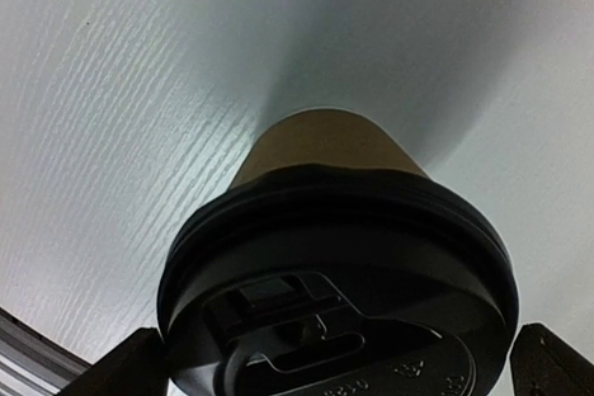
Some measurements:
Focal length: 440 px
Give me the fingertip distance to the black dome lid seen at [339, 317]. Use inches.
1.0 in.
